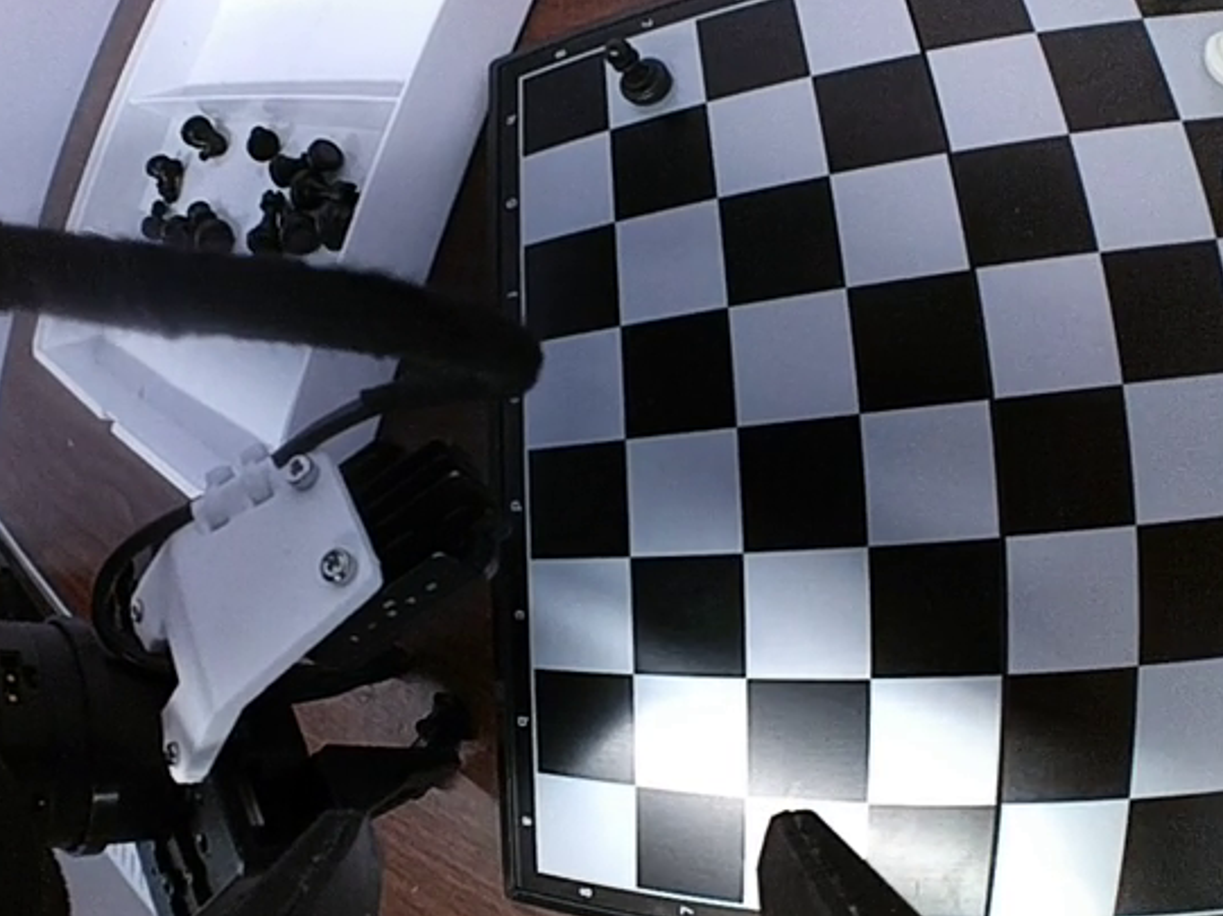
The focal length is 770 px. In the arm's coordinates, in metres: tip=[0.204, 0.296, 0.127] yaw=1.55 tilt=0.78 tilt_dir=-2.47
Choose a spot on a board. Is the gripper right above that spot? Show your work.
Board: pixel (885, 458)
Where the gripper would land: (788, 720)
Gap right in the image ≈ 0.027 m
Gap up in the image ≈ 0.063 m
Image right, in the arm's axes = (cos(yaw), sin(yaw)) = (cos(1.55), sin(1.55)) = (0.021, 1.000)
Image up, in the arm's axes = (-sin(yaw), cos(yaw)) = (-1.000, 0.021)
Move = gap right · image right + gap up · image up = 0.027 · (0.021, 1.000) + 0.063 · (-1.000, 0.021) = (-0.062, 0.028) m
Target = tip + move = (0.204, 0.296) + (-0.062, 0.028) = (0.142, 0.324) m
Length of the move = √((-0.062)² + 0.028²) = 0.068 m
Lined up (within 0.02 m)? 0.068 ≥ 0.02, so no
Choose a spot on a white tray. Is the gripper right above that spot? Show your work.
White tray: pixel (351, 28)
Where the gripper would land: (788, 720)
Gap right in the image ≈ -0.176 m
Gap up in the image ≈ 0.285 m
Image right, in the arm's axes = (cos(yaw), sin(yaw)) = (cos(1.55), sin(1.55)) = (0.021, 1.000)
Image up, in the arm's axes = (-sin(yaw), cos(yaw)) = (-1.000, 0.021)
Move = gap right · image right + gap up · image up = -0.176 · (0.021, 1.000) + 0.285 · (-1.000, 0.021) = (-0.289, -0.170) m
Target = tip + move = (0.204, 0.296) + (-0.289, -0.170) = (-0.085, 0.126) m
Length of the move = √((-0.289)² + (-0.170)²) = 0.335 m
Lined up (within 0.02 m)? 0.335 ≥ 0.02, so no
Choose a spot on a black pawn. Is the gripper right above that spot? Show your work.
Black pawn: pixel (647, 80)
Where the gripper would land: (788, 720)
Gap right in the image ≈ -0.024 m
Gap up in the image ≈ 0.177 m
Image right, in the arm's axes = (cos(yaw), sin(yaw)) = (cos(1.55), sin(1.55)) = (0.021, 1.000)
Image up, in the arm's axes = (-sin(yaw), cos(yaw)) = (-1.000, 0.021)
Move = gap right · image right + gap up · image up = -0.024 · (0.021, 1.000) + 0.177 · (-1.000, 0.021) = (-0.178, -0.020) m
Target = tip + move = (0.204, 0.296) + (-0.178, -0.020) = (0.026, 0.276) m
Length of the move = √((-0.178)² + (-0.020)²) = 0.179 m
Lined up (within 0.02 m)? 0.179 ≥ 0.02, so no
